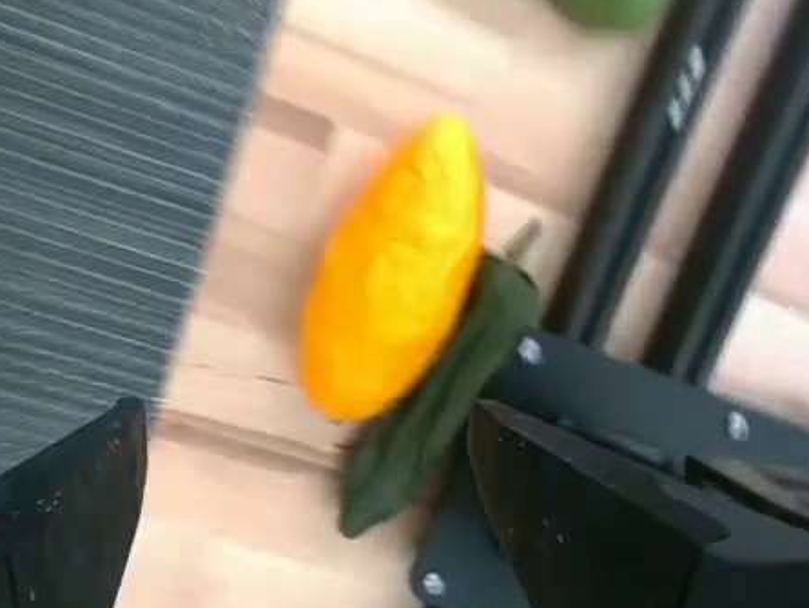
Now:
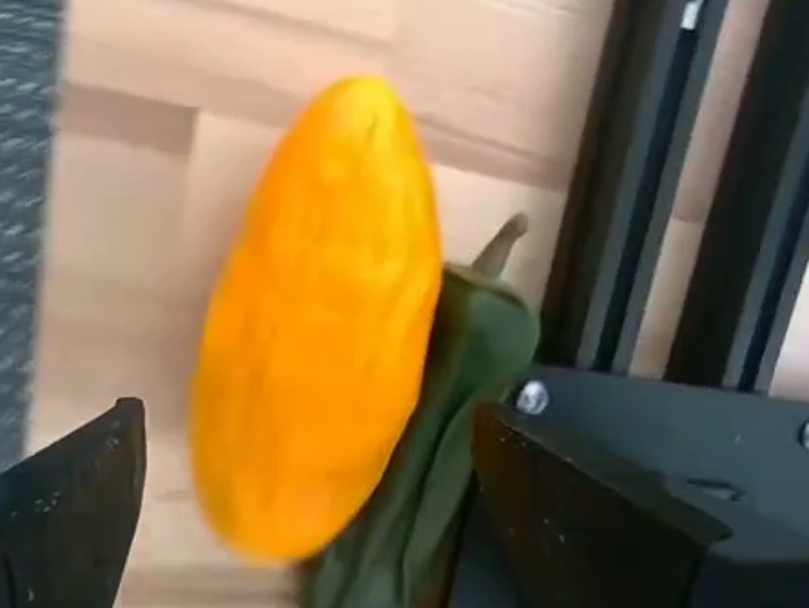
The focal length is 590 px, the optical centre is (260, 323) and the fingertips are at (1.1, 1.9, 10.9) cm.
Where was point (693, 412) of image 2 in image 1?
[645, 388]
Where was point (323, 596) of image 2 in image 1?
[359, 473]
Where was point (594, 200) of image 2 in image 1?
[593, 230]
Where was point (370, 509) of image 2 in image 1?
[405, 409]
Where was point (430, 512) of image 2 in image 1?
[445, 422]
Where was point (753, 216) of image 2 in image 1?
[707, 260]
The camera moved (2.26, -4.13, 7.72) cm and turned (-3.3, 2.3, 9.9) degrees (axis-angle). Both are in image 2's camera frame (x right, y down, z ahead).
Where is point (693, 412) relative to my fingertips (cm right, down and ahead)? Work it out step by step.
Match in image 1: (645, 388)
Lens distortion: small
Corrected for the turn = (645, 388) rotated by (3.3, -2.3, -9.9) degrees = (614, 290)
Shift in y = 290 - 412 = -122 px
Pixels from centre = 290 - 323 = -33 px
Depth = (focal length * move down - pixels from centre * move ahead) / shift = (590 * (-4.13) - (-33) * 7.72) / (-122) = (-2436.7 - (-254.76)) / (-122) = -2181.94 / (-122) = 17.9 cm
Right of the camera: about 13.3 cm
Down from the camera: about 2.7 cm
From the fingertips = (right, down, depth) - fingertips = (13.3, 2.7, 17.9) - (1.1, 1.9, 10.9) = (12.2, 0.8, 7.0) cm
Between the fingers? no
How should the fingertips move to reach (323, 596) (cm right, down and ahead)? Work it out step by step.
Match in image 1: (359, 473)
Lens distortion: small
Corrected for the turn = (359, 473) rotated by (3.3, -2.3, -9.9) degrees = (355, 420)
Shift in y = 420 - 596 = -176 px
Pixels from centre = 420 - 323 = 97 px
Depth = (focal length * move down - pixels from centre * move ahead) / shift = (590 * (-4.13) - 97 * 7.72) / (-176) = (-2436.7 - 748.84) / (-176) = -3185.54 / (-176) = 18.1 cm
Right of the camera = (x - centre x) * depth / focal length = (323 - 260) * 18.1 / 590 = 1.9 cm
Down from the camera = (y - centre y) * depth / focal length = (596 - 323) * 18.1 / 590 = 8.4 cm
From the fingertips = (right, down, depth) - fingertips = (1.9, 8.4, 18.1) - (1.1, 1.9, 10.9) = (0.8, 6.5, 7.2) cm
Between the fingers? no
